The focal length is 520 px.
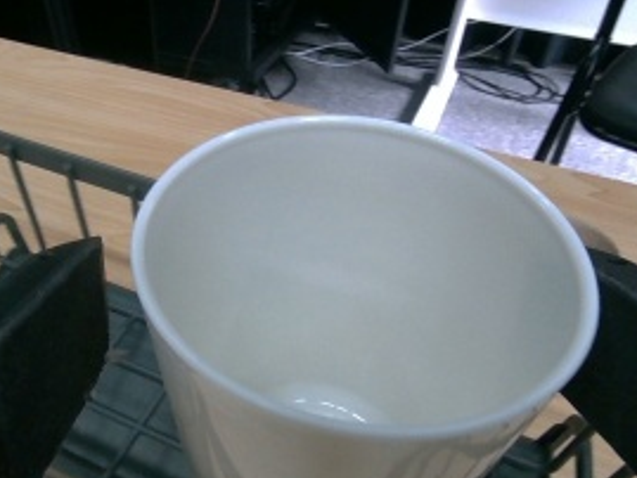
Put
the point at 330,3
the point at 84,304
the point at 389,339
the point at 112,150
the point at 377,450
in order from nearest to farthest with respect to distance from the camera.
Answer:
the point at 377,450 → the point at 84,304 → the point at 389,339 → the point at 112,150 → the point at 330,3

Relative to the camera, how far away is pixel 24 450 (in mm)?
63

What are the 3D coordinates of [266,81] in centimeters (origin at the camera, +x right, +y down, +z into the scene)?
(-18.0, -53.5, 174.3)

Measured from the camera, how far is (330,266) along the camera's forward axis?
122 millimetres

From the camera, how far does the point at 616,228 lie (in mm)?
339

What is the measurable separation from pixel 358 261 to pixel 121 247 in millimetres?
203

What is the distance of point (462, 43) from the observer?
1973mm

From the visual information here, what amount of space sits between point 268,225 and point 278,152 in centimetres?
1.7

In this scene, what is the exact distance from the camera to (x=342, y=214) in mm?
116

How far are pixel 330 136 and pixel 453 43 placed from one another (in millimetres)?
1733

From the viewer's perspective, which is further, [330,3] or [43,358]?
[330,3]

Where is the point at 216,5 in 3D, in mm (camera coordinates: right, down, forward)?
(-286, -652, 1417)

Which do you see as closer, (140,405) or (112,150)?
(140,405)

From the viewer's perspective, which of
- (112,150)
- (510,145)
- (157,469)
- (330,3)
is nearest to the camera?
(157,469)

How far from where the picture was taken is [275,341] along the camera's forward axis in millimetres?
130

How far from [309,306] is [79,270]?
0.062 meters

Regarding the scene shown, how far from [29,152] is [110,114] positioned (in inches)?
9.04

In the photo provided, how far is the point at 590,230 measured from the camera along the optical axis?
1.095 ft

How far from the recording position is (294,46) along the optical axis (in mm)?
1964

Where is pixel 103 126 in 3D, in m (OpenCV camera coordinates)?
(-0.162, -0.085, 0.374)

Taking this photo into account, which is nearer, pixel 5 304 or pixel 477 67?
pixel 5 304

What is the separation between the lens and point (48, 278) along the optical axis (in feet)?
0.234
